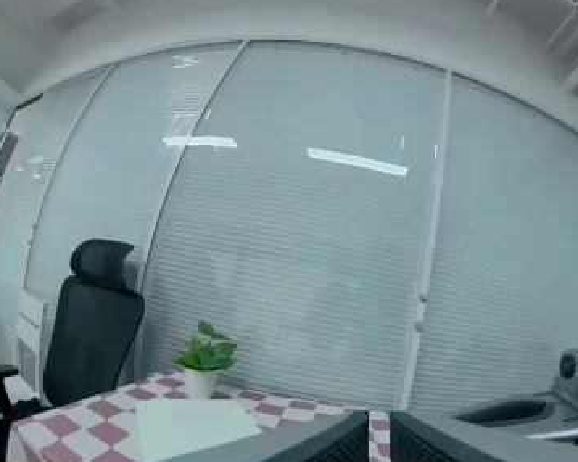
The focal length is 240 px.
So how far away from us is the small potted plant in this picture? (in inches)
26.0
